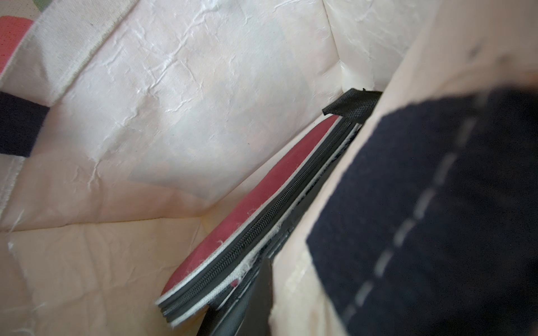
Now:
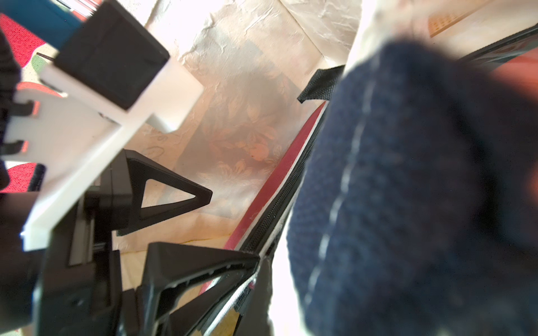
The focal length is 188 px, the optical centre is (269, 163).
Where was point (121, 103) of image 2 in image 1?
moved
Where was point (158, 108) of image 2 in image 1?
moved
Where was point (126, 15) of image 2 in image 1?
moved
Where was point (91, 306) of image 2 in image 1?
out of view
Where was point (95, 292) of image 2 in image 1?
out of view
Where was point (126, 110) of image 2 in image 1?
moved
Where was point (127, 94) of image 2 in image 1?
moved
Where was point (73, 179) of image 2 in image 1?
out of view
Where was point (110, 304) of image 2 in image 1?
out of view
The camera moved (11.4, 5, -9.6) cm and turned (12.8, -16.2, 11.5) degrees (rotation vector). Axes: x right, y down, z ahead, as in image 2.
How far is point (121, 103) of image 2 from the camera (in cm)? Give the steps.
Match in image 1: it moved, so can't triangulate
Depth by eye ≈ 7.5 cm
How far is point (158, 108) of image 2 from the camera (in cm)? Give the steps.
Match in image 1: it moved, so can't triangulate
Depth by eye ≈ 8.4 cm
